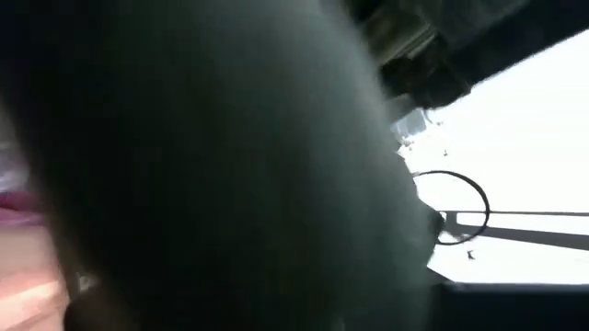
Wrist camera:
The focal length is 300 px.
### As seen in the photo, which lies farther from the camera: the surface at 18,293 or the surface at 53,283?
The surface at 53,283.

### Which is nearer in depth, the surface at 467,300 or the surface at 18,278?
The surface at 467,300.

### Is the surface at 15,201 nearer the camera than the surface at 65,278 is? Yes or no?
Yes.

### Tell me the distance from the viewpoint to the surface at 15,207.
0.459 m.

